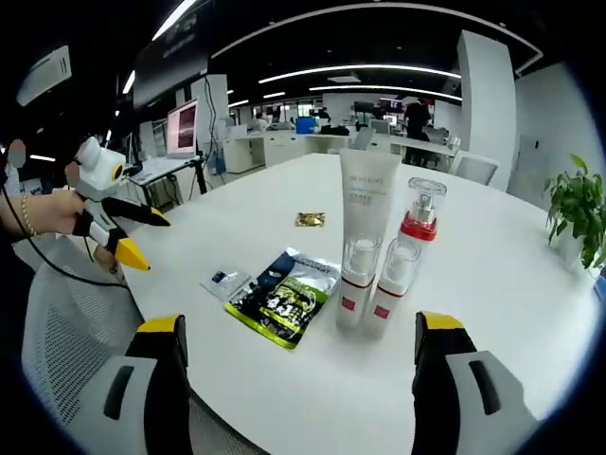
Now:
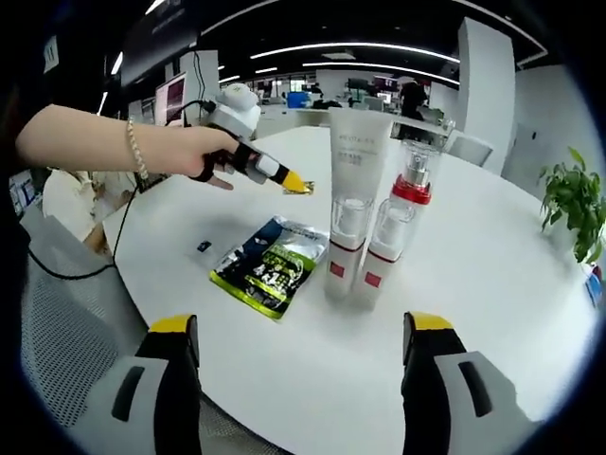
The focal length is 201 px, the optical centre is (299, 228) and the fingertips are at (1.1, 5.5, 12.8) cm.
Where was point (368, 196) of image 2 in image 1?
[378, 236]
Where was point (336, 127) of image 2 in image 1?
[347, 167]
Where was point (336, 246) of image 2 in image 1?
[348, 283]
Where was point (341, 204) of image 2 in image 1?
[352, 245]
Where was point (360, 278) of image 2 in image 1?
[369, 310]
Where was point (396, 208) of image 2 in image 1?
[403, 246]
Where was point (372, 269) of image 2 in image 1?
[381, 303]
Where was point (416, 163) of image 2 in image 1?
[422, 202]
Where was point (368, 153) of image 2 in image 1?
[377, 193]
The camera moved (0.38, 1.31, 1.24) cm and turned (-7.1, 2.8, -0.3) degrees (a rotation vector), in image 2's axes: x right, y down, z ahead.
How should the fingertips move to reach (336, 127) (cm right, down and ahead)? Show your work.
In image 1: (347, 167)
Lens distortion: too large to triangulate
Estimated depth ≈ 16.9 cm
Right of the camera ≈ 3.4 cm
Down from the camera ≈ -9.5 cm
Offset = (right, down, depth) − fingertips = (3.4, -9.5, 16.9) − (1.1, 5.5, 12.8) = (2.3, -15.0, 4.1) cm
Would the fingertips close on that exact spot? no
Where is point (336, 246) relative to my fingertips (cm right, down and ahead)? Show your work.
In image 1: (348, 283)
Lens distortion: too large to triangulate
Estimated depth ≈ 17.5 cm
Right of the camera = (x − centre x) × depth ÷ focal length = (336 − 299) × 17.5 ÷ 201 = 3.2 cm
Down from the camera = (y − centre y) × depth ÷ focal length = (246 − 228) × 17.5 ÷ 201 = 1.6 cm
Offset = (right, down, depth) − fingertips = (3.2, 1.6, 17.5) − (1.1, 5.5, 12.8) = (2.1, -3.9, 4.7) cm
Would the fingertips close on that exact spot? no
